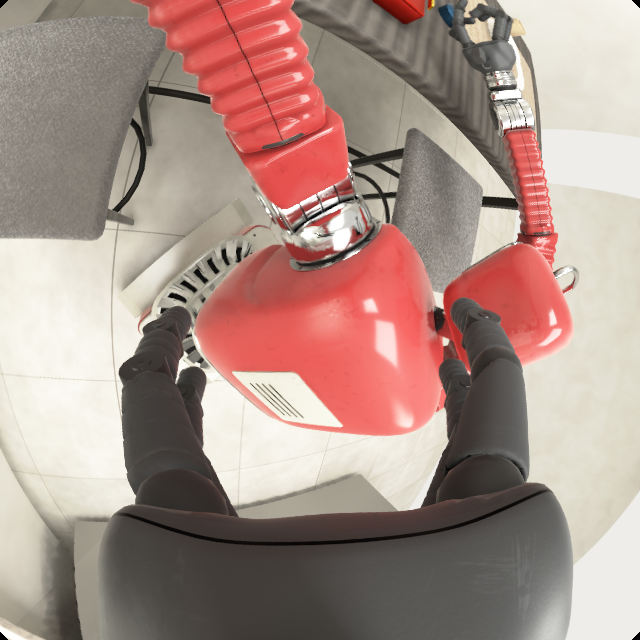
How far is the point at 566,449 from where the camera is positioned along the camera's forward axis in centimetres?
225.4

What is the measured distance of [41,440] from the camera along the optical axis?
0.676 metres

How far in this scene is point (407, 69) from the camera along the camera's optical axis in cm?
31.7

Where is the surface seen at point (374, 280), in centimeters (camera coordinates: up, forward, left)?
(3.8, 25.2, -5.2)

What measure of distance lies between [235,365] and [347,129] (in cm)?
122.9

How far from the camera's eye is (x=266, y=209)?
272 mm

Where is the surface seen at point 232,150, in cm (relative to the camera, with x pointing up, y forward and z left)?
(65.2, 85.6, 33.7)

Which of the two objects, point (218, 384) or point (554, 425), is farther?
point (554, 425)

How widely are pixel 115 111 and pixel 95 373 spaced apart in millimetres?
993

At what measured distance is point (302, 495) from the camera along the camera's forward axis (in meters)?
1.600

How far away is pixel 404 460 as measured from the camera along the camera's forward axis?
2.409 metres

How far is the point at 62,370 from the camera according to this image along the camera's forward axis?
0.717 metres

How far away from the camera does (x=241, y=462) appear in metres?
1.324

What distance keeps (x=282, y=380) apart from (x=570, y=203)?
14.408 feet

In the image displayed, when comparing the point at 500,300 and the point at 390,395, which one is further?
the point at 390,395

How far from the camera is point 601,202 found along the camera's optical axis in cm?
190.6

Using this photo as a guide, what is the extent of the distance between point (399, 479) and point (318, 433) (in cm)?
170.3

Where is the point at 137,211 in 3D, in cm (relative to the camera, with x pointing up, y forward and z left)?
(38.6, 75.1, 65.0)

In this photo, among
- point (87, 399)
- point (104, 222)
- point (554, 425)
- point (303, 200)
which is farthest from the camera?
point (554, 425)

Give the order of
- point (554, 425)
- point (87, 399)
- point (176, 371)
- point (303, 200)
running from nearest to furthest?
point (176, 371), point (303, 200), point (87, 399), point (554, 425)

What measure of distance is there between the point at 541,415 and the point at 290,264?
13.623ft

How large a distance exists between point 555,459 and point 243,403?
4.118m

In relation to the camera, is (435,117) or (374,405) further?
(435,117)
